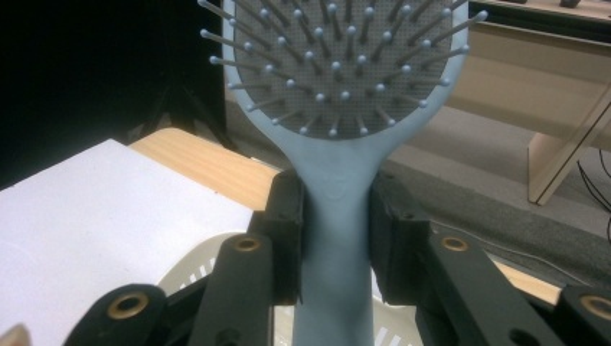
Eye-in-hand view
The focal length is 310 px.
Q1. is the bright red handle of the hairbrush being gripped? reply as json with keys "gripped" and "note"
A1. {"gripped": true, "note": "the handle is pale blue, not bright red"}

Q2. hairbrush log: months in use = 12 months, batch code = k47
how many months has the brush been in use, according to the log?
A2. 12 months

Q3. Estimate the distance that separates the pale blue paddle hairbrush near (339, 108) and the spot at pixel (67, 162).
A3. 45.0 cm

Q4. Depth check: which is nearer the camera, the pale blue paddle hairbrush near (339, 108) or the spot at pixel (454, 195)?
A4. the pale blue paddle hairbrush near (339, 108)

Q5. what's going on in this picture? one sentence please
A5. a black robot gripper is holding a pale blue paddle hairbrush upright by its handle, above a table with a white sheet and a pale slotted container on it.

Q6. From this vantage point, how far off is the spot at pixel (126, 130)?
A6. 125.3 cm

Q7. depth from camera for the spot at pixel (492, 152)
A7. 176.7 cm

